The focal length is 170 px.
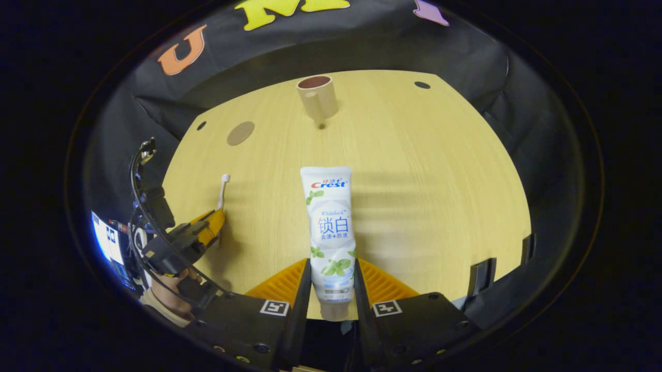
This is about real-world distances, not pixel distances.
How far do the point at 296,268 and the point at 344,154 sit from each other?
8.50 inches

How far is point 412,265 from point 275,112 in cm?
45.9

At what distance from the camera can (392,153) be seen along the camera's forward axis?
0.259 meters

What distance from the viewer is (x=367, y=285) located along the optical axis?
0.294 feet

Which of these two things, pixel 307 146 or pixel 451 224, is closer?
pixel 451 224

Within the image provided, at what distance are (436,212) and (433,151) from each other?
12.6 centimetres

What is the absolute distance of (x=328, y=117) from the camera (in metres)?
0.317

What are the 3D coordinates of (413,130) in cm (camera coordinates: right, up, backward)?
(15.6, 12.9, -27.3)

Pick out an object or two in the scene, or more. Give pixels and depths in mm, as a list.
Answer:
- white toothpaste tube (329, 227): 119 mm

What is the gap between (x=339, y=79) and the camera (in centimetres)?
39.1

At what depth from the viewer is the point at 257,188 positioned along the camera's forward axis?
27.5cm

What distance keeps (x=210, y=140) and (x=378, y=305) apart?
21.87 inches

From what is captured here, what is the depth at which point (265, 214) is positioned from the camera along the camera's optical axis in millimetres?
251

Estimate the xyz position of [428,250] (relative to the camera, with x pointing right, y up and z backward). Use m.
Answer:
(0.135, -0.096, -0.189)

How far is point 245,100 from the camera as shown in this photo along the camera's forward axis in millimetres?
441

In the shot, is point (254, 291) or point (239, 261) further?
point (239, 261)

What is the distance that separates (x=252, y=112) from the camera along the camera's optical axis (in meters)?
0.388

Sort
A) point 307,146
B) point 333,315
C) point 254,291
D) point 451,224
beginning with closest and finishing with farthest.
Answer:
point 254,291 < point 333,315 < point 451,224 < point 307,146
